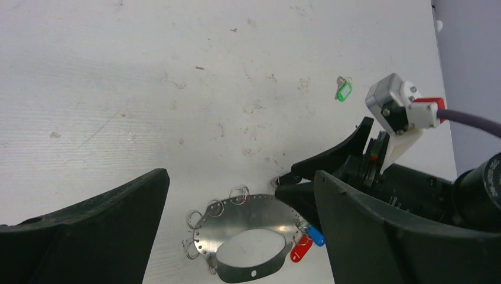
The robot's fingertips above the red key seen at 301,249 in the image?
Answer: Yes.
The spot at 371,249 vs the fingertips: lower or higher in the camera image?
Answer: The spot at 371,249 is lower in the camera image.
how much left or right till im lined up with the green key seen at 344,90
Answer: About 18.9 cm right.
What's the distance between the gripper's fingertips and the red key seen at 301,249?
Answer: 30.8 cm in a straight line.
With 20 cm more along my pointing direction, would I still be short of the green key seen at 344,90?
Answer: Yes
